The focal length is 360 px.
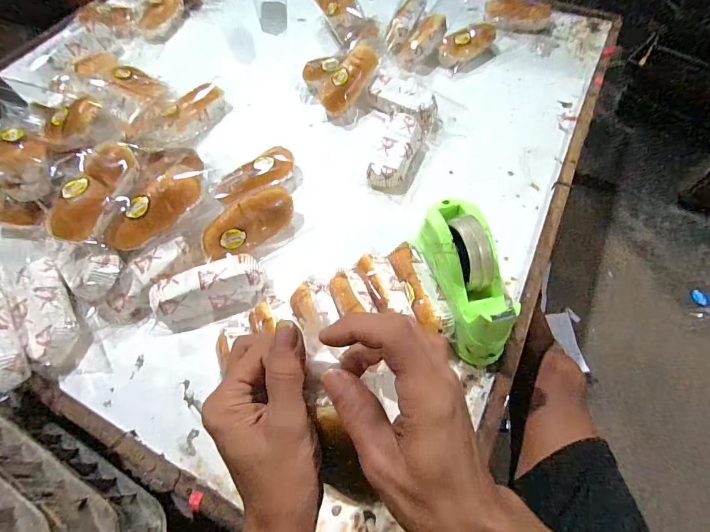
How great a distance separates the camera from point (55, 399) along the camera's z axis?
45.0cm

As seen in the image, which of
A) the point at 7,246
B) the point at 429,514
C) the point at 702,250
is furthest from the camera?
the point at 702,250

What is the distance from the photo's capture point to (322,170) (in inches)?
24.98

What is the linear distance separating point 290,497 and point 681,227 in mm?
1128

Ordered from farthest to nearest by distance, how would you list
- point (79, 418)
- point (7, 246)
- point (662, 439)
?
point (662, 439)
point (7, 246)
point (79, 418)

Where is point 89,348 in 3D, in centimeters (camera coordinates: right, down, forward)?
(-35.8, 11.2, 48.9)

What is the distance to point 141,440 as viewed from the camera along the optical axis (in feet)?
1.43

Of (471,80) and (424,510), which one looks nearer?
(424,510)

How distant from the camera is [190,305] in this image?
0.48 m

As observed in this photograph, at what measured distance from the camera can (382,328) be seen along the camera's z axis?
0.593ft

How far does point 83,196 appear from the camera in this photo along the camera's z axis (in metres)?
0.48

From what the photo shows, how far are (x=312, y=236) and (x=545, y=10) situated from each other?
0.76m

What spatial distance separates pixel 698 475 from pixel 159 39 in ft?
4.57

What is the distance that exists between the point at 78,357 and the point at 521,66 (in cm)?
96.5

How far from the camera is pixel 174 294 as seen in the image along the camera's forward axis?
470 millimetres

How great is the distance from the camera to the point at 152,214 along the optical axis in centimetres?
51.0

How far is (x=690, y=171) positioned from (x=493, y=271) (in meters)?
0.86

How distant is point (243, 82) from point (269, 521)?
0.77 metres

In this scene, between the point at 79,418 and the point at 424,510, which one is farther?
the point at 79,418

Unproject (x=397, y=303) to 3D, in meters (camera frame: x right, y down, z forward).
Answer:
(0.052, 0.046, 0.444)

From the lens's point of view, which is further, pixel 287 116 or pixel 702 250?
pixel 702 250

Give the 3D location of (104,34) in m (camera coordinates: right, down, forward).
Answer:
(-0.548, -0.509, 0.795)

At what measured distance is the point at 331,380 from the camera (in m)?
0.21
